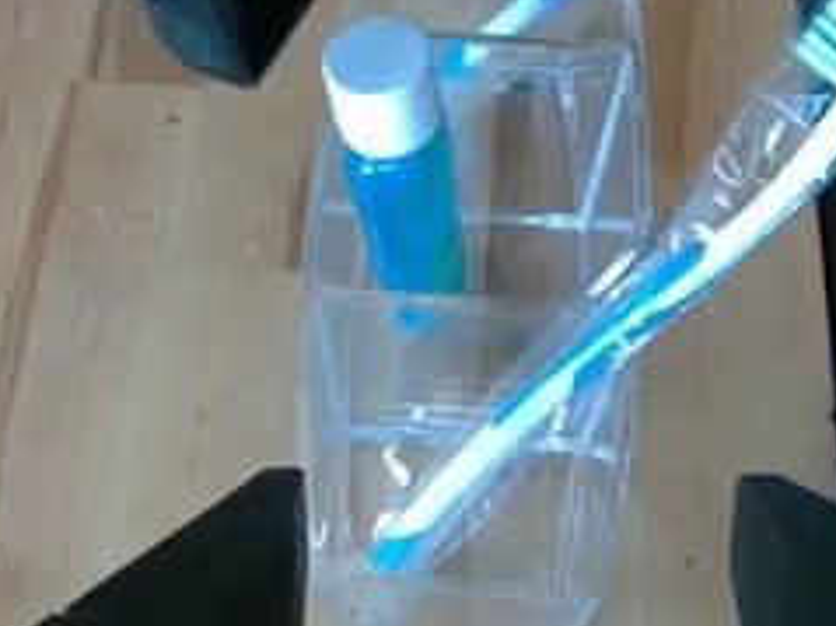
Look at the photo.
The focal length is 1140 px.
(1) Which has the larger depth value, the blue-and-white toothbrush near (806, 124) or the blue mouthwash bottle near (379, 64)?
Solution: the blue mouthwash bottle
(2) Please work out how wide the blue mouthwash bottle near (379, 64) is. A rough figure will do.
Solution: approx. 2 centimeters
